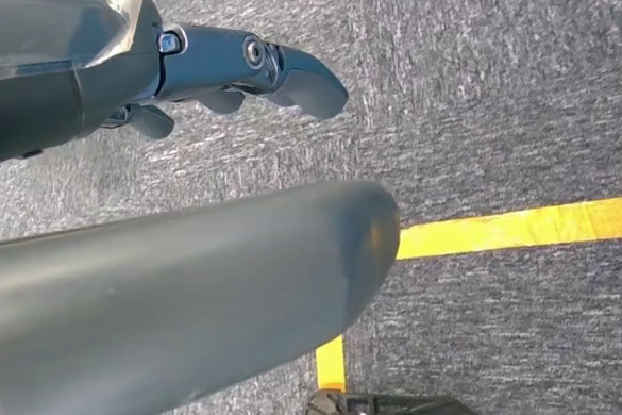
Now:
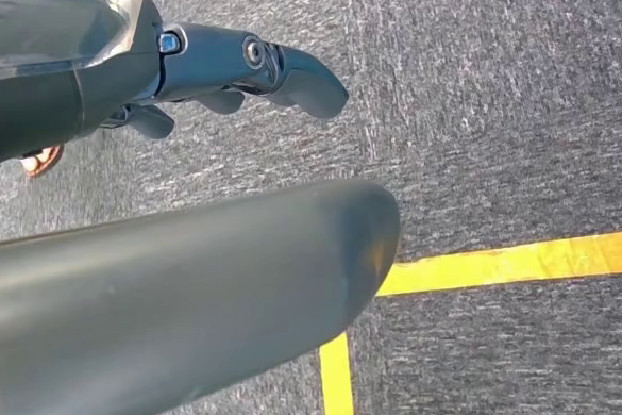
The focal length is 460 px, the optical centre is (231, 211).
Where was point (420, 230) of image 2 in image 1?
[413, 198]
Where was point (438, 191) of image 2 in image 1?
[432, 159]
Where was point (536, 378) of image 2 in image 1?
[519, 341]
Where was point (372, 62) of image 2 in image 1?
[372, 29]
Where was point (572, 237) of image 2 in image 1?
[561, 204]
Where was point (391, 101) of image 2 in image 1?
[389, 69]
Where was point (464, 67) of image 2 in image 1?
[462, 33]
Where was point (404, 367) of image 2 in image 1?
[394, 331]
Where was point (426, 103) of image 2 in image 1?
[424, 71]
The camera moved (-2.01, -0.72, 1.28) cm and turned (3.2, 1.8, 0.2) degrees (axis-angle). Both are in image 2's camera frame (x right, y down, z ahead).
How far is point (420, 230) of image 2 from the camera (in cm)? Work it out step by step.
Match in image 1: (413, 198)
Lens distortion: small
Without the rotation = (413, 198) rotated by (-3.2, -1.8, -0.2) degrees = (396, 223)
Parallax in x = 396 - 420 = -24 px
Pixels from centre = 396 - 231 = 165 px
Depth = (focal length · move right - pixels from centre · move ahead) / parallax = (460 · (-2.01) - 165 · 1.28) / (-24) = (-924.6 - 211.2) / (-24) = -1135.8 / (-24) = 47.3 cm
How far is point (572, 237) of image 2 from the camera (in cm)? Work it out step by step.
Match in image 1: (561, 204)
Lens distortion: small
Without the rotation = (561, 204) rotated by (-3.2, -1.8, -0.2) degrees = (540, 228)
Parallax in x = 540 - 572 = -32 px
Pixels from centre = 540 - 231 = 309 px
Depth = (focal length · move right - pixels from centre · move ahead) / parallax = (460 · (-2.01) - 309 · 1.28) / (-32) = (-924.6 - 395.52) / (-32) = -1320.12 / (-32) = 41.3 cm
